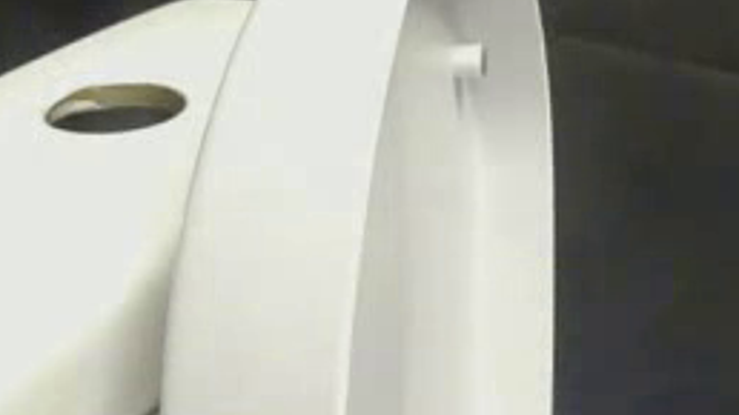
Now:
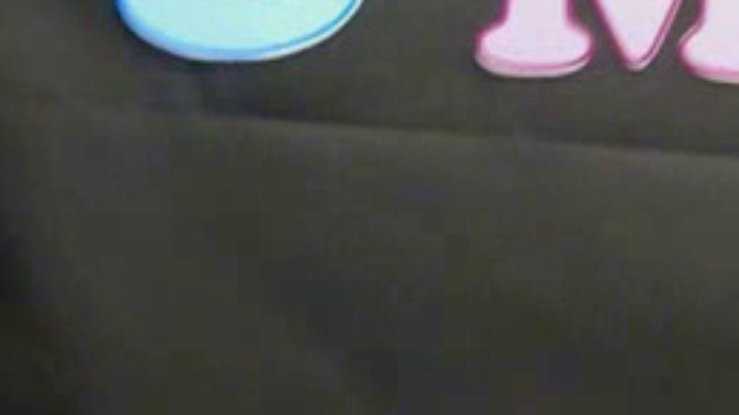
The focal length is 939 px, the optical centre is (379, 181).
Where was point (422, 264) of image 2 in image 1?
out of view
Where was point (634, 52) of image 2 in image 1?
out of view
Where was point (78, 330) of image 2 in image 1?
out of view
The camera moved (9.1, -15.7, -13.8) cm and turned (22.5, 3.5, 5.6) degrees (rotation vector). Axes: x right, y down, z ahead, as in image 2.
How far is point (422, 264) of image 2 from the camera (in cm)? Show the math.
Same point in image 1: out of view, so can't triangulate
Estimated depth ≈ 92.1 cm
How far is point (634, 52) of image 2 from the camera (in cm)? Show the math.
Same point in image 1: out of view, so can't triangulate
Estimated depth ≈ 89.2 cm
